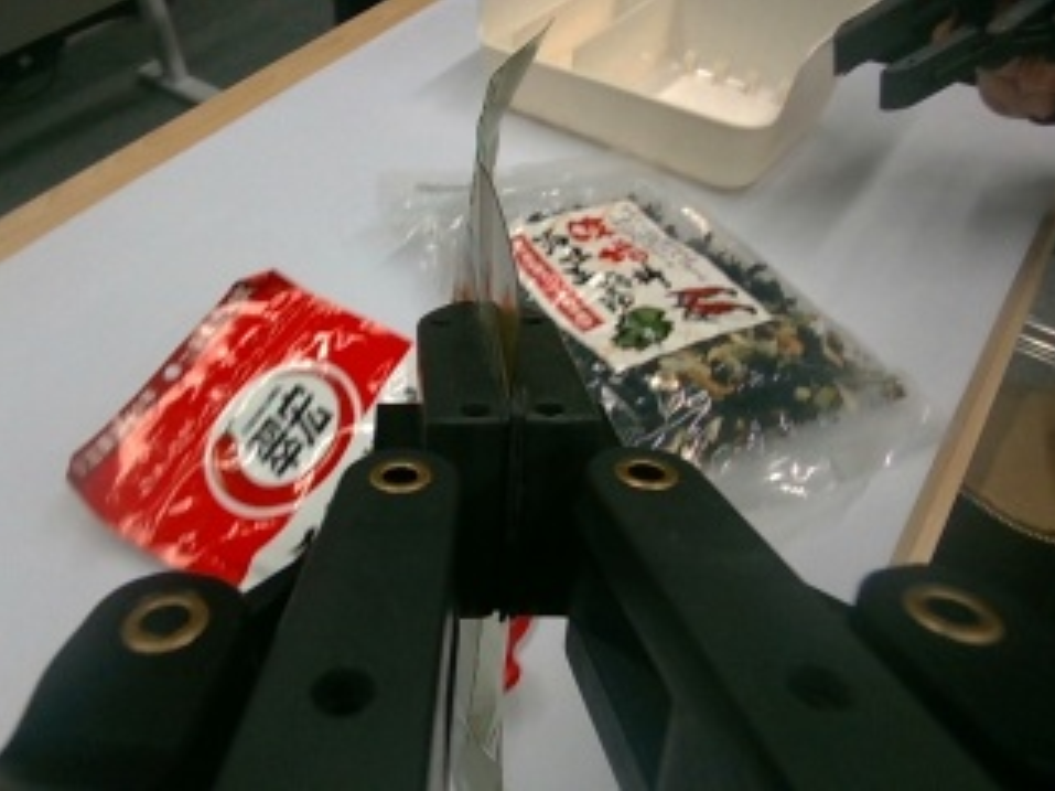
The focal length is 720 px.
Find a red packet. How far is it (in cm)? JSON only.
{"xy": [206, 474], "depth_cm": 33.1}
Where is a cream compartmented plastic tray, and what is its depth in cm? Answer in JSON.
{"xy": [682, 77], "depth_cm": 54.8}
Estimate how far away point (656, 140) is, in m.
0.46
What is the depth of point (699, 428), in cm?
31.5
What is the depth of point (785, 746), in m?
0.04
